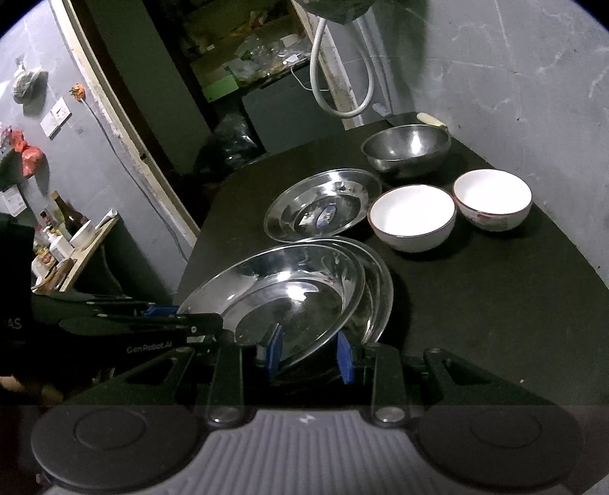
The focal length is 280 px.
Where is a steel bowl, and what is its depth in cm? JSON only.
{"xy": [326, 203], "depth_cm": 37.9}
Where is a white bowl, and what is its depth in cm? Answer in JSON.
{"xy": [413, 219], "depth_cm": 26.3}
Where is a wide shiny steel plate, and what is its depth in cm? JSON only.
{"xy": [244, 293], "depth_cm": 24.3}
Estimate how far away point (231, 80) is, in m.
1.60
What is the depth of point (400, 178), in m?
0.34
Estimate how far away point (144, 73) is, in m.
1.37
